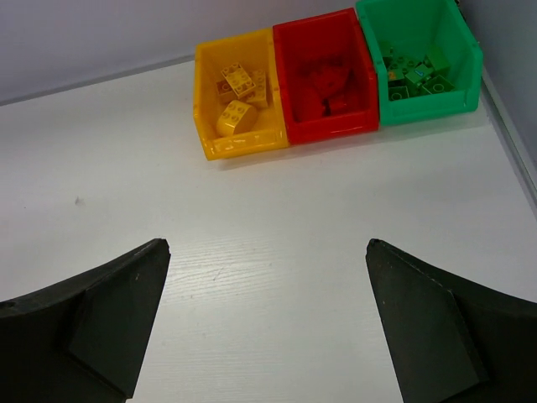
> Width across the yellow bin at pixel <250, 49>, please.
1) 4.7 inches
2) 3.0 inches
1
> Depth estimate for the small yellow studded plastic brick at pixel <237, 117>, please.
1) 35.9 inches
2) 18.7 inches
2
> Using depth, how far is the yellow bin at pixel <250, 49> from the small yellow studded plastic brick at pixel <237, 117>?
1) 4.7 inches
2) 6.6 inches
1
